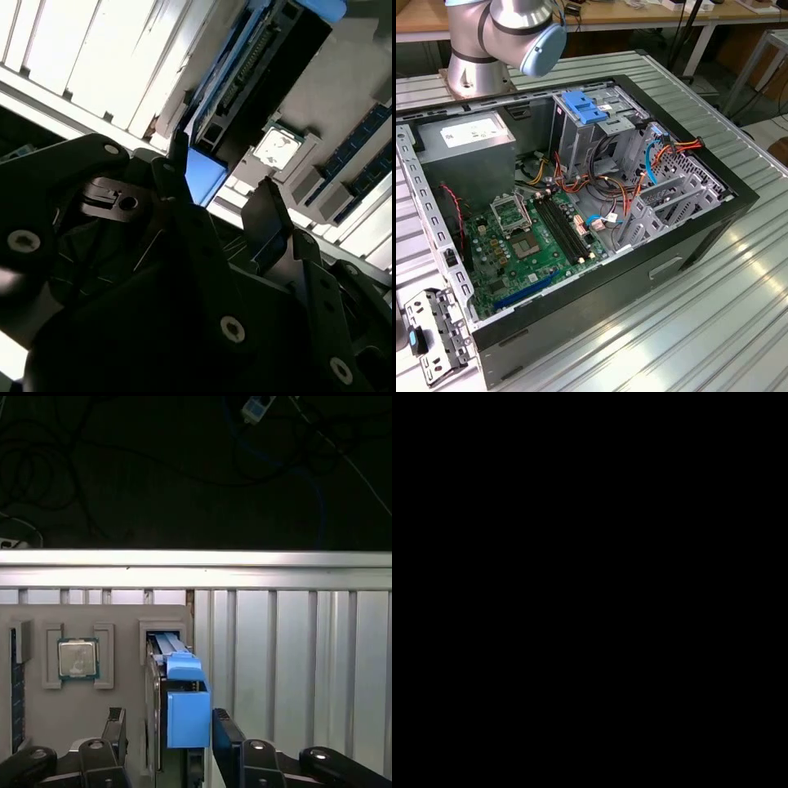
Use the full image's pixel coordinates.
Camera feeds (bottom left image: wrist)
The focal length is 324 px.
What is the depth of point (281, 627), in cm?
31.2
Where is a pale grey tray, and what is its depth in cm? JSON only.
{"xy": [119, 620], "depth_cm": 29.9}
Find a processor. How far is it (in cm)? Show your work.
Pixel: (79, 659)
Endpoints: (77, 639), (79, 679)
Apparent span = sqrt((79 - 77)^2 + (679 - 639)^2) = 40 px
True span ≈ 3.6 cm
Depth = focal length * true span / apparent span = 324 * 3.6 / 40 = 29.2 cm
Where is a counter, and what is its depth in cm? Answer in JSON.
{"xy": [298, 666], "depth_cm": 31.3}
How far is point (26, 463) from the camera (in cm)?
112.3
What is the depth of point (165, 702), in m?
0.152
